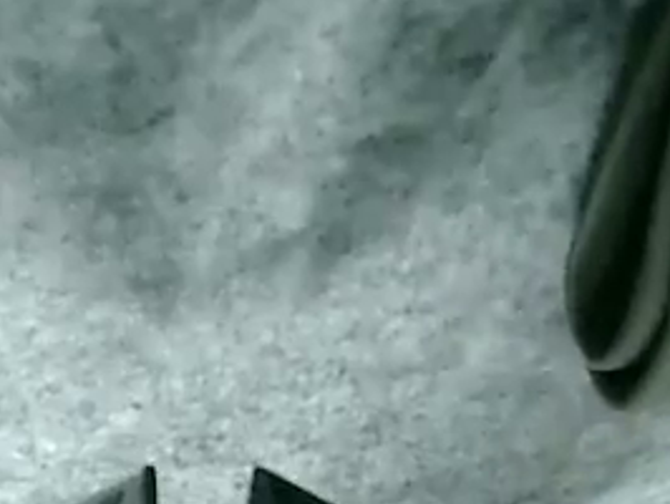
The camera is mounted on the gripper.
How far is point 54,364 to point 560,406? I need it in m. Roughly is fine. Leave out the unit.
0.08

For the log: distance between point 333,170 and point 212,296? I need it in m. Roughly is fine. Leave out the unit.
0.02

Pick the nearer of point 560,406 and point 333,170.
point 333,170

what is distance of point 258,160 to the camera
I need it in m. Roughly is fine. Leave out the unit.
0.12

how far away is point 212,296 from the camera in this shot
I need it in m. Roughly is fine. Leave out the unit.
0.13

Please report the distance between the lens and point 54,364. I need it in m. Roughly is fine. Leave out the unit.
0.14

